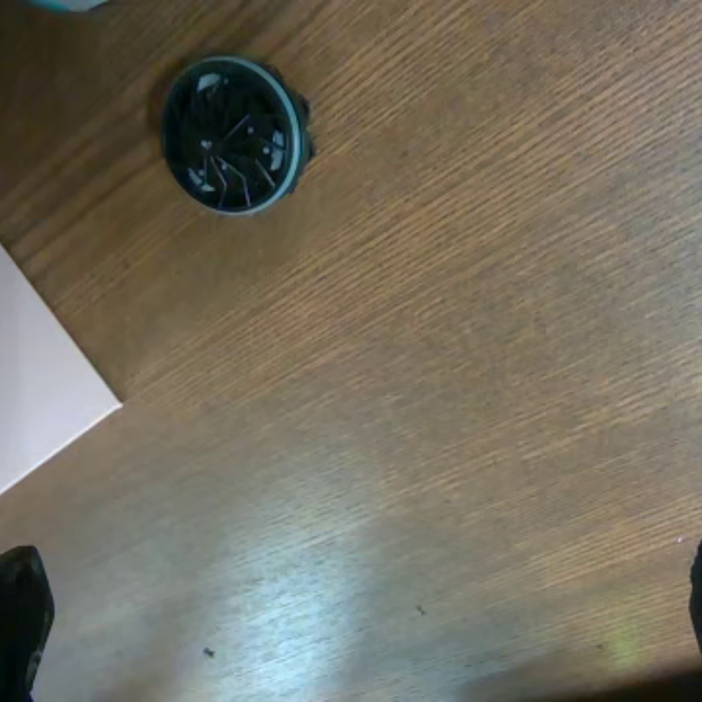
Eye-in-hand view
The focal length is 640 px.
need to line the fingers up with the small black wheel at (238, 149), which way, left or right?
left
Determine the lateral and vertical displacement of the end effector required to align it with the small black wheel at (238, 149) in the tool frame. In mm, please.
left: 41, then up: 43
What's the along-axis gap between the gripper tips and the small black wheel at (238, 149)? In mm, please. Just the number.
157
